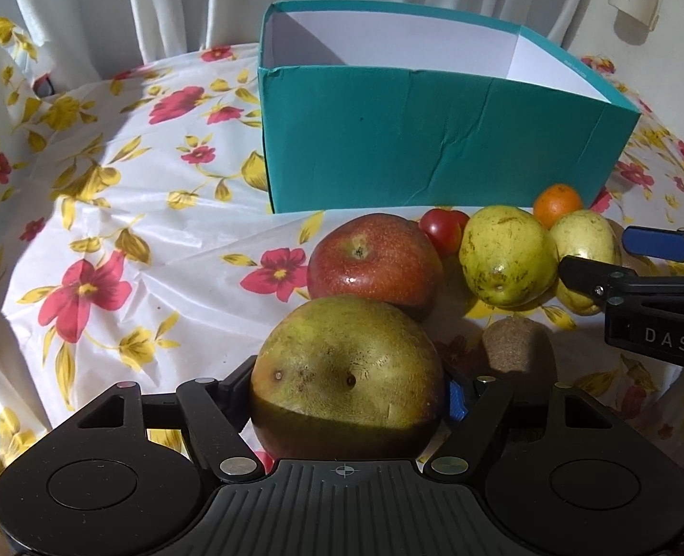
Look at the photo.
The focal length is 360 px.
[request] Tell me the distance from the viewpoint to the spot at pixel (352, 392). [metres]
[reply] 0.099 meters.
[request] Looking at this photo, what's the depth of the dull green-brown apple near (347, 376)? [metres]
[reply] About 0.101 meters.
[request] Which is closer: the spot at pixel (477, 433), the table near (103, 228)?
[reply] The closer one is the spot at pixel (477, 433).
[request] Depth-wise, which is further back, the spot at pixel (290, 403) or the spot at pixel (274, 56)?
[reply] The more distant is the spot at pixel (274, 56).
